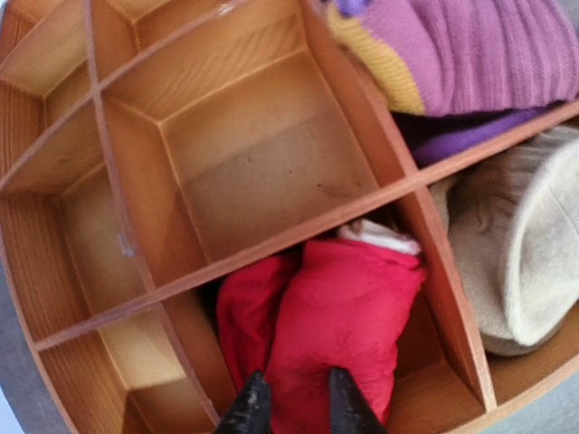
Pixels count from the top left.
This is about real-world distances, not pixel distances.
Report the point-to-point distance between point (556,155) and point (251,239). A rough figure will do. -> 5 inches
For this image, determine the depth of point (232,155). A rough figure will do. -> 5 inches
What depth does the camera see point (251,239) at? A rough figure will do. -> 5 inches
